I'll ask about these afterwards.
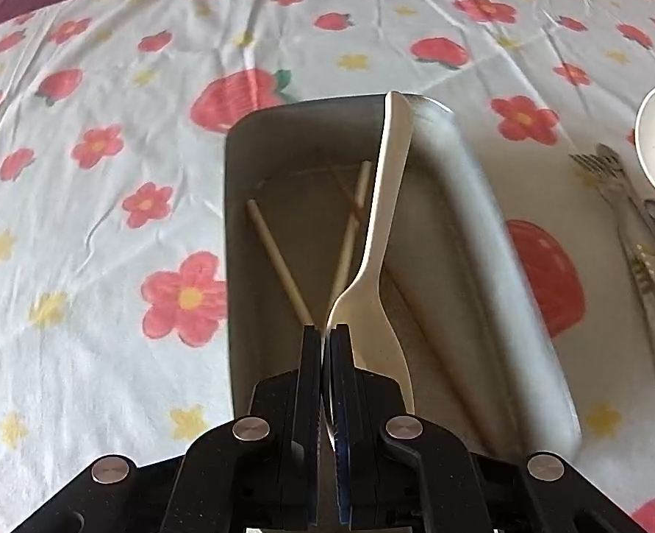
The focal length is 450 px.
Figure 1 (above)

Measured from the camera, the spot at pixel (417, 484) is 7.3 cm away.
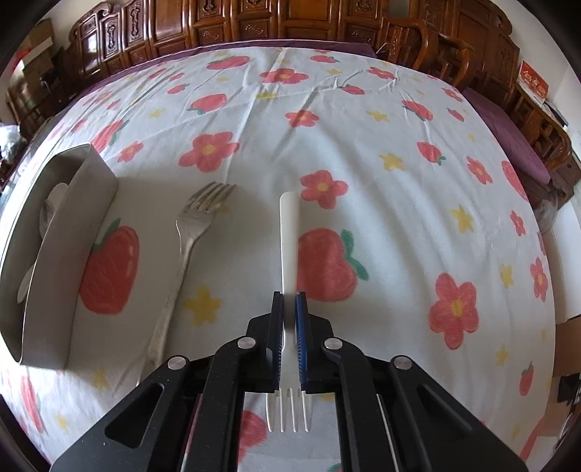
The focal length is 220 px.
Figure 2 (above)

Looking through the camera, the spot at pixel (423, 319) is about 12.3 cm away.
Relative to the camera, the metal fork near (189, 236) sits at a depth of 14.0 cm.
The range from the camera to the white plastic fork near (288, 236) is 14.4 cm.
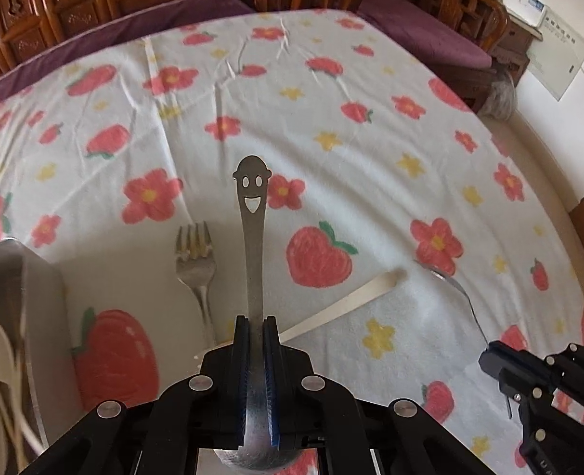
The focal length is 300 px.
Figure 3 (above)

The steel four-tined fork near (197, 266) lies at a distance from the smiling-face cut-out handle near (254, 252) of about 7.3 cm.
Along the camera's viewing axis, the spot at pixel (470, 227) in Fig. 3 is 24.6 cm out.
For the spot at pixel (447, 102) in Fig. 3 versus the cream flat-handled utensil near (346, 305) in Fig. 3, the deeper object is the spot at pixel (447, 102) in Fig. 3.
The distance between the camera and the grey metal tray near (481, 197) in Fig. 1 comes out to 20.2 cm.
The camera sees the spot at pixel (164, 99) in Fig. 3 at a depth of 28.3 cm.
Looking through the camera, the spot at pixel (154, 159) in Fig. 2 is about 18.2 cm away.
